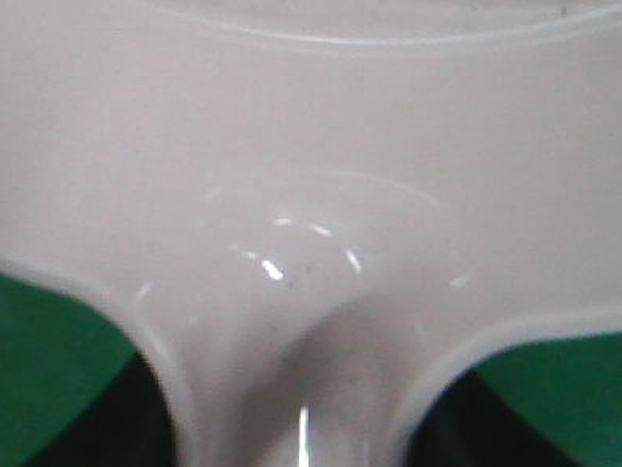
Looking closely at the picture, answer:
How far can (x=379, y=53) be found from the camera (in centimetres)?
11.7

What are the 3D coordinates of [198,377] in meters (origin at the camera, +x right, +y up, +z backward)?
(-0.014, -0.018, -0.100)

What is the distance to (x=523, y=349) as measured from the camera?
0.182m

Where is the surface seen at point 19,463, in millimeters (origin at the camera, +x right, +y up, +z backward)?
(-81, -63, -224)

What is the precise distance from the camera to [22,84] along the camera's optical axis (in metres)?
0.109

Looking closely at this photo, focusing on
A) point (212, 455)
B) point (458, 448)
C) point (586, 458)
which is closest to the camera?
point (458, 448)

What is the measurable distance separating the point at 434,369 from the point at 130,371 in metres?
0.037

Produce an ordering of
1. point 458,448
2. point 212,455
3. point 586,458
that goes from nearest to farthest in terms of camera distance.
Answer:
point 458,448
point 212,455
point 586,458

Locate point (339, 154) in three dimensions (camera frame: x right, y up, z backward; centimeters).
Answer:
(0.4, 1.1, -11.3)

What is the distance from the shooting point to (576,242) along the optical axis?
0.105m

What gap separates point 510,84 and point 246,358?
0.177 feet

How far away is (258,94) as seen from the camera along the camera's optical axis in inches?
4.57

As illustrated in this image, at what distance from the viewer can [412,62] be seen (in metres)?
0.116

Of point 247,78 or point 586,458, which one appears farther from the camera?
point 586,458

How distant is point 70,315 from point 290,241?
9.9 centimetres

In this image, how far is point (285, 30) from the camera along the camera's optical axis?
0.386 ft

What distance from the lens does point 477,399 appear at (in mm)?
90

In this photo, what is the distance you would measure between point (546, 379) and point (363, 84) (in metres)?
0.104

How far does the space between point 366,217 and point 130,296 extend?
3.4 cm

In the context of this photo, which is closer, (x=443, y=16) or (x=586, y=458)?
(x=443, y=16)

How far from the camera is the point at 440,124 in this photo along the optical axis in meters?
0.112

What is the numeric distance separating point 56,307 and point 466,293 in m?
0.118
